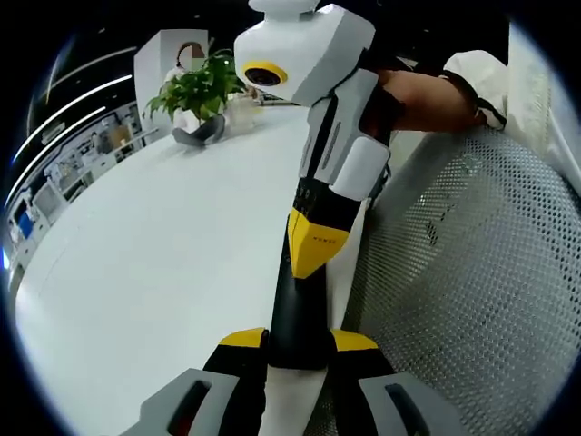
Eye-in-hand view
Depth of the surface at (192, 172) from the viewer? Tell me briefly.
Answer: Close to 34.3 cm.
Depth of the surface at (211, 250) from the viewer? Tell me briefly.
Answer: Close to 18.6 cm.
Depth of the surface at (273, 382) from the viewer? Tell me briefly.
Answer: Close to 9.9 cm.
Depth of the surface at (237, 197) from the viewer? Tell me briefly.
Answer: Close to 25.9 cm.
Depth of the surface at (275, 213) from the viewer? Tell me briefly.
Answer: Close to 22.9 cm.
Depth of the surface at (281, 331) from the viewer? Tell me briefly.
Answer: Close to 11.4 cm.
the depth at the surface at (162, 177)? Tell me briefly.
Answer: It's about 34.2 cm away.
what is distance between the surface at (211, 250) and the surface at (273, 382)
Tell me briefly.
Answer: Around 14.1 cm, point to point.
